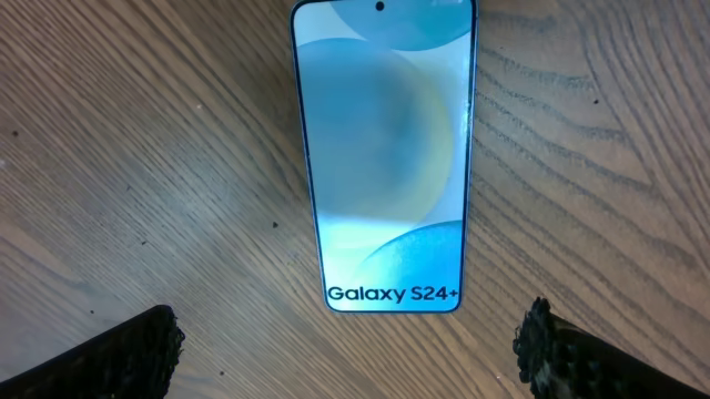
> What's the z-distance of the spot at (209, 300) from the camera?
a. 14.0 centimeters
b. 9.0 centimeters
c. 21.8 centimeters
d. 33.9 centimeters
c.
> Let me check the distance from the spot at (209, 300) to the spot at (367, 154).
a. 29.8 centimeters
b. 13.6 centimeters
b.
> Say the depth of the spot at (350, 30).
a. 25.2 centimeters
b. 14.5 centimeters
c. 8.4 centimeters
b.
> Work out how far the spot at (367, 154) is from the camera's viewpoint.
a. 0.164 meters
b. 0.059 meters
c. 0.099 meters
a.
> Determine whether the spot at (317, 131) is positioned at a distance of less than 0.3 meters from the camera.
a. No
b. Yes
b.
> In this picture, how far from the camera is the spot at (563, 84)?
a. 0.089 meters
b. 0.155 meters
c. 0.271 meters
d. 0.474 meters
b.
